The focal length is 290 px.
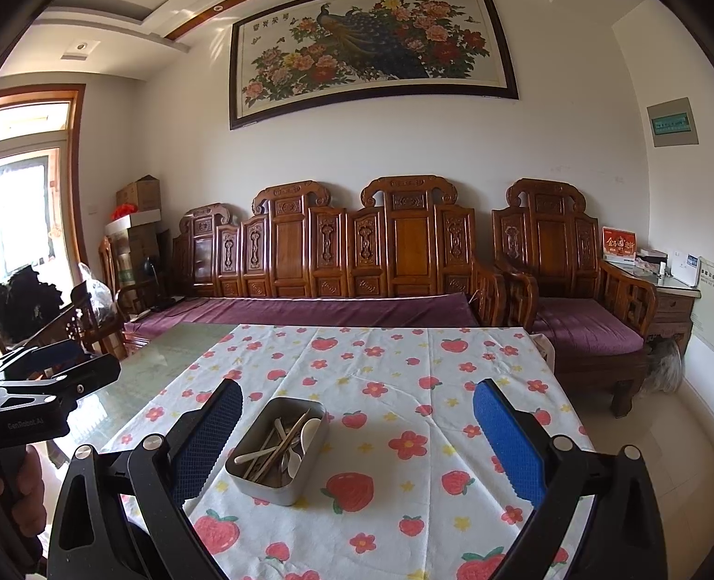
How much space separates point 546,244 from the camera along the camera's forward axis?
4.277ft

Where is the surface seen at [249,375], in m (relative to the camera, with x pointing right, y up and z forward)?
(-0.285, -0.224, 0.698)

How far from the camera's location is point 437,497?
0.334 metres

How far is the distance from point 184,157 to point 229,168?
49.8 cm

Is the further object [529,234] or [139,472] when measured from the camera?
[529,234]

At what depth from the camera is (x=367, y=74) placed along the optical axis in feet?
4.322

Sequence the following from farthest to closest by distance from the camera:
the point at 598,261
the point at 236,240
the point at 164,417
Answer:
1. the point at 236,240
2. the point at 598,261
3. the point at 164,417

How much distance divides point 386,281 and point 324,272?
355 mm

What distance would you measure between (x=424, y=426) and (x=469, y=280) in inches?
43.00

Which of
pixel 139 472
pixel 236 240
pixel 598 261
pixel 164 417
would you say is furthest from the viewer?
pixel 236 240

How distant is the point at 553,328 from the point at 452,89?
1.333 metres

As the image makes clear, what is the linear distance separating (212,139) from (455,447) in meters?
2.180

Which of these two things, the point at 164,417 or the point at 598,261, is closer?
the point at 164,417

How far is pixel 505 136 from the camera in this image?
4.186ft

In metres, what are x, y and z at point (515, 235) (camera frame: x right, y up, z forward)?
(0.851, 0.305, 1.355)

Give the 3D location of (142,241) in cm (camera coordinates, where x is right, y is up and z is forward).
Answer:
(-159.3, 38.3, 167.5)

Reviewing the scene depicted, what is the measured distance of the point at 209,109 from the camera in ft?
5.203

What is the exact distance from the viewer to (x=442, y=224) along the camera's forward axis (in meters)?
1.441

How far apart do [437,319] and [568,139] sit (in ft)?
4.494

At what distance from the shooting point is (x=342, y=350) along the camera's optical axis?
2.636ft

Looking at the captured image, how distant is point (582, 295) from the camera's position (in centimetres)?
125.4

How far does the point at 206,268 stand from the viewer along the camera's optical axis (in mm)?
1826

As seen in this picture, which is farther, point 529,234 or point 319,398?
point 529,234
